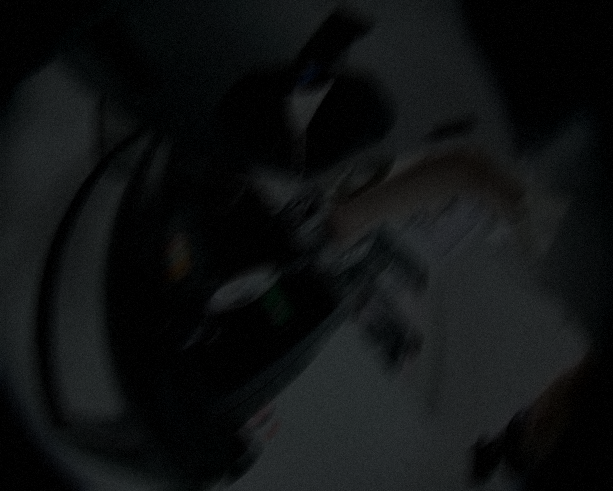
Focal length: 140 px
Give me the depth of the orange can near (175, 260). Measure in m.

0.27

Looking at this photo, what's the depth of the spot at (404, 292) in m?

1.94

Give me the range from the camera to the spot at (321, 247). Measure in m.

0.21

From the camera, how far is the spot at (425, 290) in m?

2.22

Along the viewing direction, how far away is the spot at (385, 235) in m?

3.40

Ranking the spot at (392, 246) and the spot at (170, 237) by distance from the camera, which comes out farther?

spot at (392, 246)

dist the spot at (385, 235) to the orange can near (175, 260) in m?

4.00

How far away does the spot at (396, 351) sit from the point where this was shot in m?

1.07

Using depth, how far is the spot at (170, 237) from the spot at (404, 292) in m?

2.69

